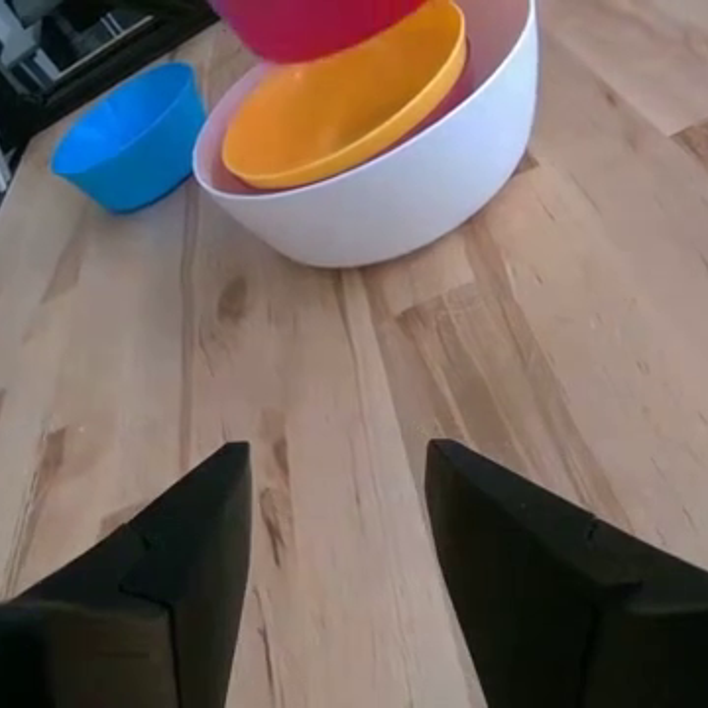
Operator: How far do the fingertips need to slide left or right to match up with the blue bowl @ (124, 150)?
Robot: Left 11 cm
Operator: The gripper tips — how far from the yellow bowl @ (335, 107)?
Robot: About 27 cm
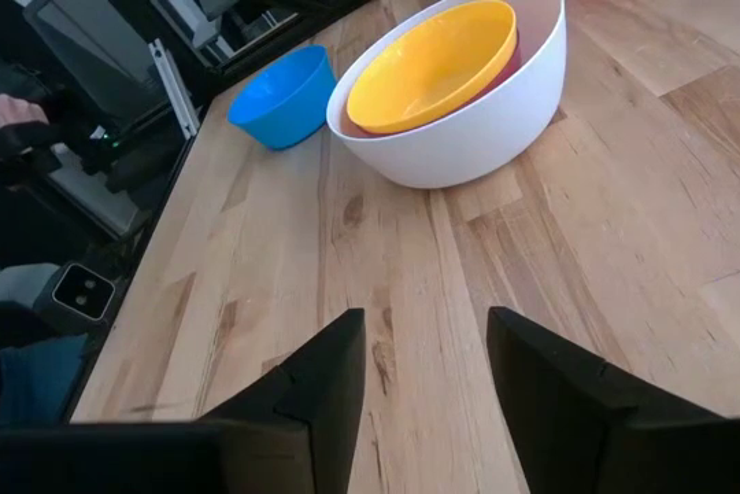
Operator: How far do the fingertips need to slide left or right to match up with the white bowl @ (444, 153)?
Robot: Right 2 cm
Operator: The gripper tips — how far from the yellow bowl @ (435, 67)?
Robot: About 28 cm
